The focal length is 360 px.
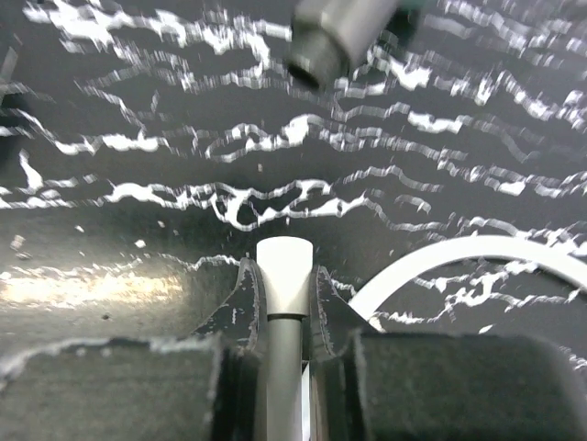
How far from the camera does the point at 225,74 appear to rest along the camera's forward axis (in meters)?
0.253

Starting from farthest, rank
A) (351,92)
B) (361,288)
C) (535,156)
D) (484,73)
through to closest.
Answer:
1. (484,73)
2. (535,156)
3. (351,92)
4. (361,288)

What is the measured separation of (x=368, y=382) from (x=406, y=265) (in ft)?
0.643

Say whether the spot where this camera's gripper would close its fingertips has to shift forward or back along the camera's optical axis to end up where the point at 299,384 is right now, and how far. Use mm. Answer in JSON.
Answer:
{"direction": "back", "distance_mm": 25}

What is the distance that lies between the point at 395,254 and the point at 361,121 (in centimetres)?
10.8

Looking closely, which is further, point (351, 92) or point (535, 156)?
point (535, 156)

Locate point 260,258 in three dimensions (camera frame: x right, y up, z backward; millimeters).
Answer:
(-13, -13, -133)

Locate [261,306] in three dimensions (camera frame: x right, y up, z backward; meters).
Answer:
(-0.010, -0.022, -0.098)

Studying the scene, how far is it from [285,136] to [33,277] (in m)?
0.164

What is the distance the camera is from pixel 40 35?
0.726ft

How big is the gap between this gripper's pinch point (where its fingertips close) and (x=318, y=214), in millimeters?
83

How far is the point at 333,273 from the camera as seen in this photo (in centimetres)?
21.3

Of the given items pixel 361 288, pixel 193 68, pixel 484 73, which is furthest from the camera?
pixel 484 73

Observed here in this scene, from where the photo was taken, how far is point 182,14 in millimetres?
266

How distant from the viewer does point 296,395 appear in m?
0.122

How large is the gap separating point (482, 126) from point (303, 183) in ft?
0.635

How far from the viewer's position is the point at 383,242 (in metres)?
0.233

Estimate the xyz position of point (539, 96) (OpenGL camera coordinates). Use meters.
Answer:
(0.254, 0.133, -0.371)

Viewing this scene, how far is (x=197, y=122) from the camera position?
0.229 metres

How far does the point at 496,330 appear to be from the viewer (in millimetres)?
230

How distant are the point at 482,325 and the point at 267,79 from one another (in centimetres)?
22.5

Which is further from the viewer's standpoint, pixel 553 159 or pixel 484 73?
pixel 484 73

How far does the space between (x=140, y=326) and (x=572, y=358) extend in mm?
272

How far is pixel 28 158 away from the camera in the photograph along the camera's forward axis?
0.616 feet

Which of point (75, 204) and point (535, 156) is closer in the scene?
point (75, 204)

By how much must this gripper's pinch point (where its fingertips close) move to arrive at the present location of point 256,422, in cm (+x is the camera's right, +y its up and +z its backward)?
(-0.7, -2.3, 7.2)

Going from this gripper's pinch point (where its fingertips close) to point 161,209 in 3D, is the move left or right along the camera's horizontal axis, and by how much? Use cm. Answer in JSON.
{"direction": "left", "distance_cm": 7.3}
